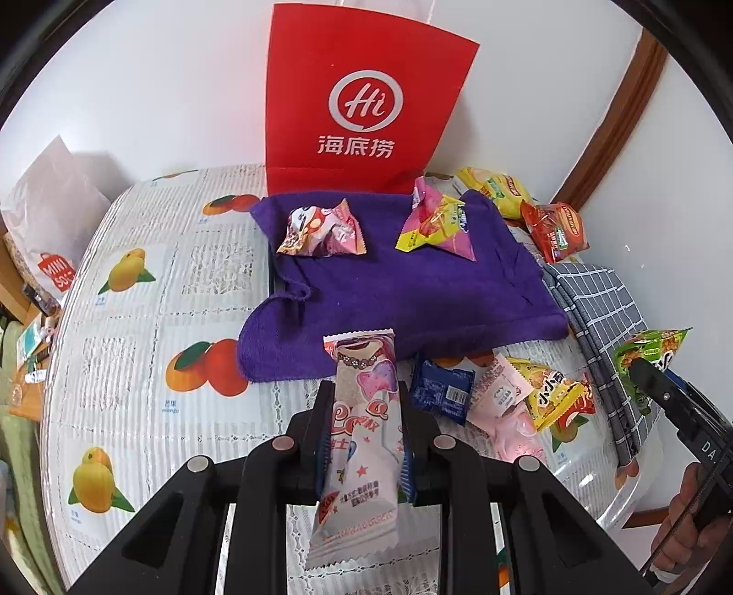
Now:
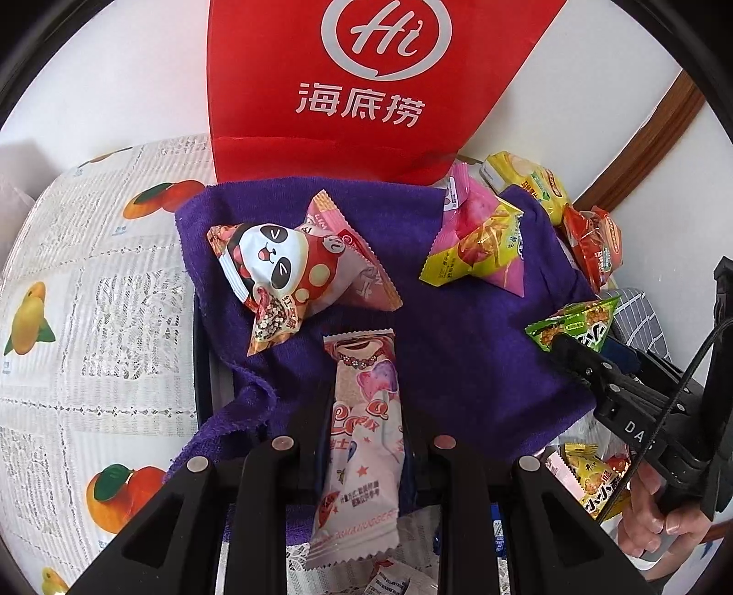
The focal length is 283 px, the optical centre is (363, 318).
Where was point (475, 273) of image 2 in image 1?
[430, 241]
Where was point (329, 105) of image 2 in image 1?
[337, 148]
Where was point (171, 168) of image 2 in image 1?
[232, 185]
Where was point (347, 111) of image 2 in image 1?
[347, 151]
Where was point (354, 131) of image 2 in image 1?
[353, 163]
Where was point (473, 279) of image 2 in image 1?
[430, 246]
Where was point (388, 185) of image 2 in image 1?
[375, 194]
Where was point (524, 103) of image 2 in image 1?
[483, 127]
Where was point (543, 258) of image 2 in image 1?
[496, 239]
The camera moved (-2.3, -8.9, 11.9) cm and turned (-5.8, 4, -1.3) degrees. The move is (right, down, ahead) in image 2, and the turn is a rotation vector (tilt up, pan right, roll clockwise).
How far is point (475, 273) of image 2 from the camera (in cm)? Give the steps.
In image 1: (430, 241)
Lens distortion: too large to triangulate
Depth by eye ≈ 19.7 cm
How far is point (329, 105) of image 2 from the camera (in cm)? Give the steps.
In image 1: (337, 148)
Lens distortion: too large to triangulate
Depth by eye ≈ 16.0 cm
